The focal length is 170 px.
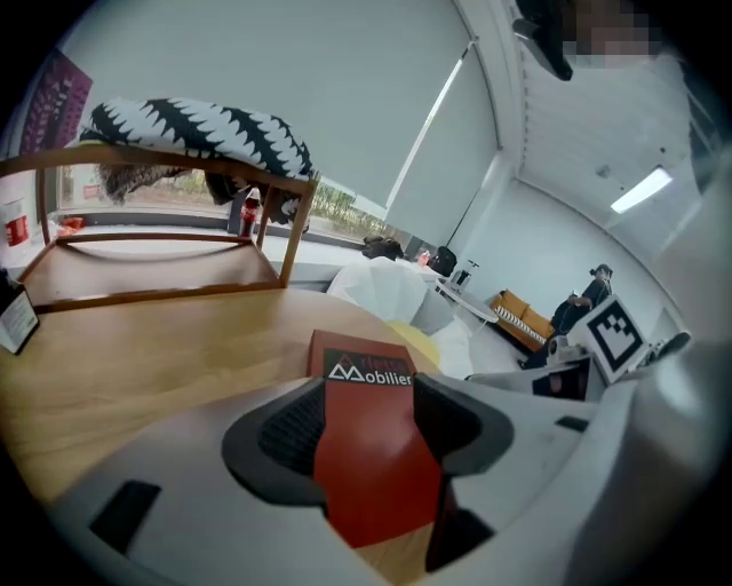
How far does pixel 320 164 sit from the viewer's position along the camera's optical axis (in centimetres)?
66.2

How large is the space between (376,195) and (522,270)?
10.243 feet

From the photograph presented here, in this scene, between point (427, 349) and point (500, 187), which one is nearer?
point (427, 349)

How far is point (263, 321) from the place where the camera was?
257mm

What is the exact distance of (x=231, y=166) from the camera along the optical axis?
16.3 centimetres

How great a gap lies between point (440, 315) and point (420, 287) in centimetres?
21.4

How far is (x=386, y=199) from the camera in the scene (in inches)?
41.55

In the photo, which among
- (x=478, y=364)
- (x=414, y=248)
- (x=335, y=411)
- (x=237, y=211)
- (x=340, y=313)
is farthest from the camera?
(x=414, y=248)

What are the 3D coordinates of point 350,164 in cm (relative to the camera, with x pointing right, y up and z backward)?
(-9.3, 63.9, -75.1)

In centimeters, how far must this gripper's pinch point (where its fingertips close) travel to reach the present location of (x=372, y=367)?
12.9

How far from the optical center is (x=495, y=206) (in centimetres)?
239.9

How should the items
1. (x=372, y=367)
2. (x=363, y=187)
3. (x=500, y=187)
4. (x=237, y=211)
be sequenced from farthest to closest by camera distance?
(x=500, y=187)
(x=363, y=187)
(x=237, y=211)
(x=372, y=367)

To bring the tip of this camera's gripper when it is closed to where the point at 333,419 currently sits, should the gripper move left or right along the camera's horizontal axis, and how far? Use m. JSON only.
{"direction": "left", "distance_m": 0.044}

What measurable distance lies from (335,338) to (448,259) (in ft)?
7.651

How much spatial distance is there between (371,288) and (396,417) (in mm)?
693

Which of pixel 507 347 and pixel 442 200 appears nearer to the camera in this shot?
pixel 442 200

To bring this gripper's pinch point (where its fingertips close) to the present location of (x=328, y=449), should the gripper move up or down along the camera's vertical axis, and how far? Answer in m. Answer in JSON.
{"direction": "down", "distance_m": 0.090}

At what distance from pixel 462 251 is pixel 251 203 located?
2594mm

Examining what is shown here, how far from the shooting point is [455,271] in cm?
277.1

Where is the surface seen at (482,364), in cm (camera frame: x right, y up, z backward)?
(111.9, -73.0, -145.2)

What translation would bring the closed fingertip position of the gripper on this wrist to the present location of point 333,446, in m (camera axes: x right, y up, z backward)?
(-0.041, -0.090, -0.015)

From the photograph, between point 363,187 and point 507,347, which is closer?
point 363,187

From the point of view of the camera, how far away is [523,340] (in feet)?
6.913

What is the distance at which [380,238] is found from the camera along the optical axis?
1256 mm

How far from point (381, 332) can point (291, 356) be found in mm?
206

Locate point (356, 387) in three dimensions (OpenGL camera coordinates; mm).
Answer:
(-15, -115, -190)

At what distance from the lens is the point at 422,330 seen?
39.17 inches
